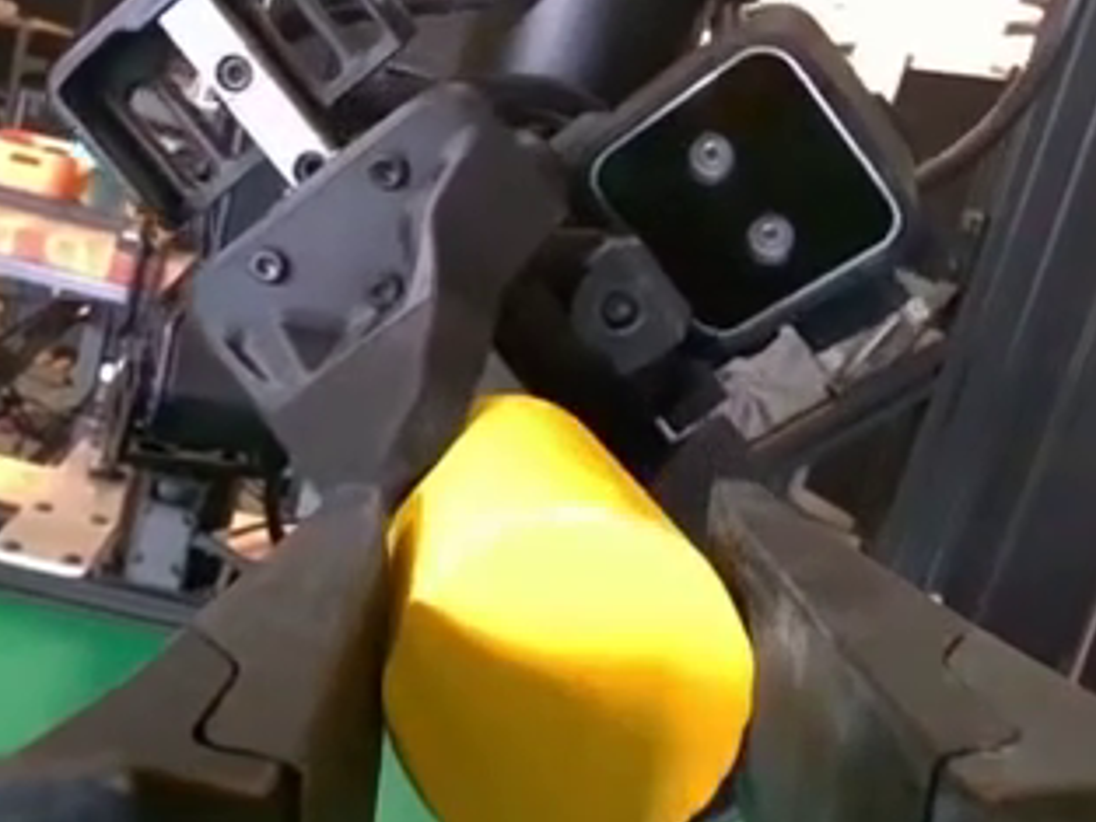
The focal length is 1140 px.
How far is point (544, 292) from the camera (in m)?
0.199
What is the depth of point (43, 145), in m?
1.674
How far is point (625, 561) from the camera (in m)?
0.084
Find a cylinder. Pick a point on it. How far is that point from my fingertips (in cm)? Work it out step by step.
Where the fingertips would meet: at (550, 547), depth ≈ 11.0 cm
Cylinder: at (562, 627), depth ≈ 8.4 cm
Forward = object depth - fingertip depth = 8.4 - 11.0 = -2.6 cm
Right of the fingertips ≈ -0.2 cm
Down from the fingertips ≈ 0.2 cm
Distance = √(forward² + right² + down²) = √((-2.6)² + (-0.2)² + 0.2²) = 2.6 cm
